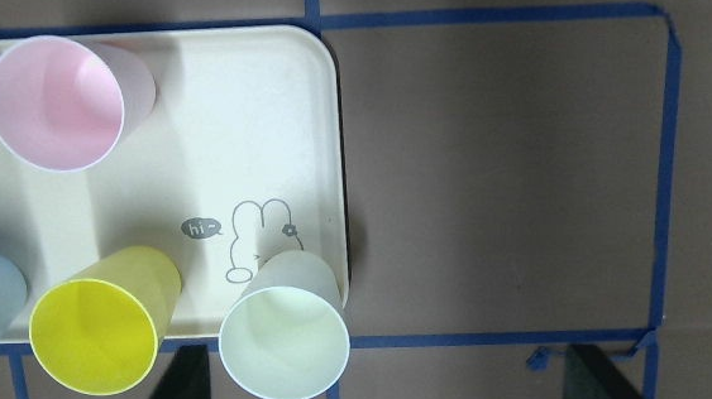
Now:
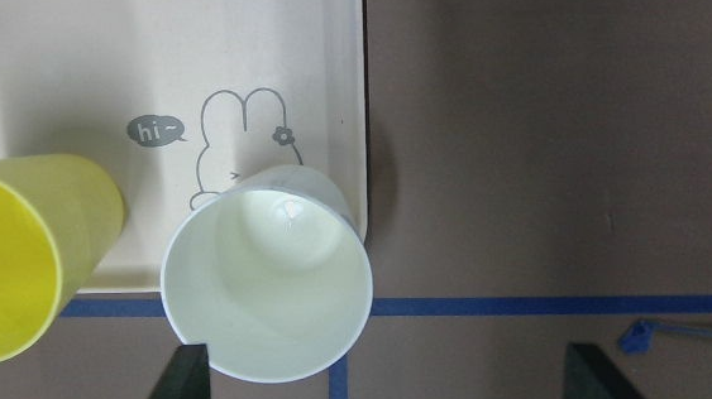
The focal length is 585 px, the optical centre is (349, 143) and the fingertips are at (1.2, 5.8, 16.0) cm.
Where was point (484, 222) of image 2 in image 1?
[429, 285]
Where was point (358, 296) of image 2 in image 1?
[341, 344]
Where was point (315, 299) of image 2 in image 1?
[316, 341]
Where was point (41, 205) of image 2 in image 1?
[139, 295]
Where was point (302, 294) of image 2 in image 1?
[307, 338]
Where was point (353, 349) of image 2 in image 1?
[340, 378]
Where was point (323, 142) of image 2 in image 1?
[316, 233]
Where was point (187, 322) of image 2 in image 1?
[235, 364]
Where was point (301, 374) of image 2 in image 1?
[307, 396]
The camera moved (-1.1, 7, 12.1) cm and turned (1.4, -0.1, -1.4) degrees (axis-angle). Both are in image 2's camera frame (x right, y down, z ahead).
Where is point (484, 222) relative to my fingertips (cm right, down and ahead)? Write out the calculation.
In image 1: (429, 285)
Lens distortion: small
Without the rotation = (429, 285) rotated by (-1.4, 0.1, 1.4) degrees = (427, 302)
Disparity in y = 302 - 222 = 80 px
Pixels from centre = 302 - 143 = 159 px
Depth = (focal length * move down - pixels from centre * move ahead) / disparity = (585 * 7 - 159 * 12.1) / 80 = (4095 - 1923.9) / 80 = 2171.1 / 80 = 27.1 cm
Right of the camera = (x - centre x) * depth / focal length = (484 - 349) * 27.1 / 585 = 6.3 cm
Down from the camera = (y - centre y) * depth / focal length = (222 - 143) * 27.1 / 585 = 3.7 cm
From the fingertips = (right, down, depth) - fingertips = (6.3, 3.7, 27.1) - (1.2, 5.8, 16.0) = (5.1, -2.1, 11.1) cm
Would the fingertips close on that exact spot? no
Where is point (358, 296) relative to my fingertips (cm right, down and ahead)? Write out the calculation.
In image 1: (341, 344)
Lens distortion: small
Without the rotation = (341, 344) rotated by (-1.4, 0.1, 1.4) degrees = (337, 360)
Disparity in y = 360 - 296 = 64 px
Pixels from centre = 360 - 143 = 217 px
Depth = (focal length * move down - pixels from centre * move ahead) / disparity = (585 * 7 - 217 * 12.1) / 64 = (4095 - 2625.7) / 64 = 1469.3 / 64 = 23.0 cm
Right of the camera = (x - centre x) * depth / focal length = (358 - 349) * 23.0 / 585 = 0.4 cm
Down from the camera = (y - centre y) * depth / focal length = (296 - 143) * 23.0 / 585 = 6.0 cm
From the fingertips = (right, down, depth) - fingertips = (0.4, 6.0, 23.0) - (1.2, 5.8, 16.0) = (-0.8, 0.2, 7.0) cm
Would the fingertips close on that exact spot? no
